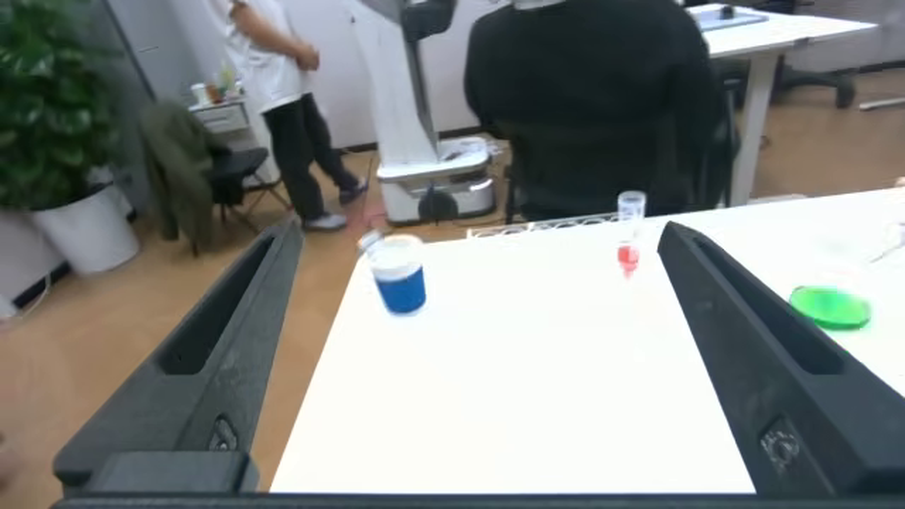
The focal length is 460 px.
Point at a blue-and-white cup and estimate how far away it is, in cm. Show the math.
Location: (393, 253)
Edge pixels: (393, 237), (398, 313)
Apparent span = √((398 - 393)² + (313 - 237)²) = 76 px
Physical span ≈ 10.4 cm
Distance from the camera = focal length · physical span / apparent span = 460 · 10.4 / 76 = 62.9 cm
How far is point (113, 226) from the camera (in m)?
2.50
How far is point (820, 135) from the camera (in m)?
2.47
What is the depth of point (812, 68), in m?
3.14
